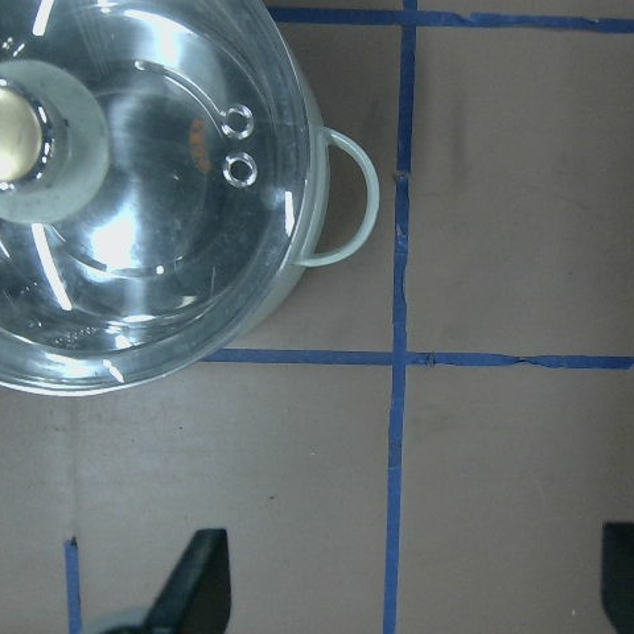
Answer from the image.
| the lid L/R of the fingertips | Left. |
| forward gap from the gripper tips along the approach axis to the lid | 0.223 metres. |
| Camera frame vertical offset sign from the tool axis for the lid | Up. |
